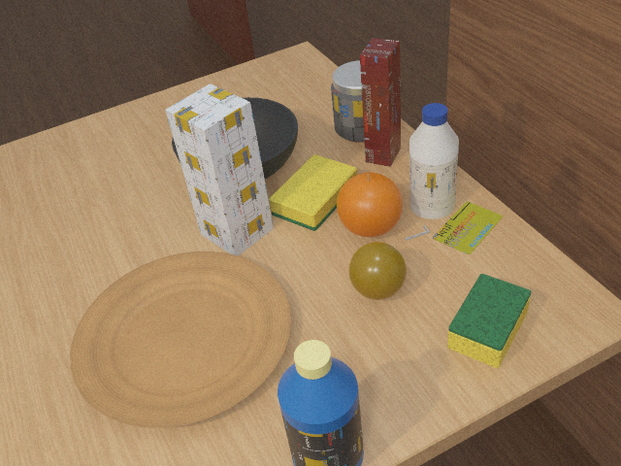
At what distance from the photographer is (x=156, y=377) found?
74.1cm

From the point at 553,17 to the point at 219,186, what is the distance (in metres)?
0.709

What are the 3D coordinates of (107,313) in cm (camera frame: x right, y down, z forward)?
(-24.2, 9.5, 80.7)

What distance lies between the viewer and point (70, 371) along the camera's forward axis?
30.08 inches

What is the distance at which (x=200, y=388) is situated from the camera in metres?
0.721

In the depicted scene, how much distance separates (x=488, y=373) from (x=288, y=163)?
447mm

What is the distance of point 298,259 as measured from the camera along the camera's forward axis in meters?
0.858

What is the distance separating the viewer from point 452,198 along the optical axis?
87.8cm

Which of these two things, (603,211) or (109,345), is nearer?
(109,345)

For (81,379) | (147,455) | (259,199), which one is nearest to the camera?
(147,455)

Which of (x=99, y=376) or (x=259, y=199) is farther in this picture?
(x=259, y=199)

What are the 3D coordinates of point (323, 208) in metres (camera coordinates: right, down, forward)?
(0.017, -0.032, 0.890)

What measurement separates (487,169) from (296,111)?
1.935 ft

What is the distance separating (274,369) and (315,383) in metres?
0.190

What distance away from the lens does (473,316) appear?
71.8 cm

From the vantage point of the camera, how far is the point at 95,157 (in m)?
1.069

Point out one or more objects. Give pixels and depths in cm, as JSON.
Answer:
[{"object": "bottle", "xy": [433, 164], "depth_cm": 82.8}, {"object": "plate", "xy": [179, 339], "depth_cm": 77.7}, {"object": "card", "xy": [468, 227], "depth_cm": 86.9}, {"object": "sponge", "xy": [311, 192], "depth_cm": 90.5}]

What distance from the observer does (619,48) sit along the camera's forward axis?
1.056 metres
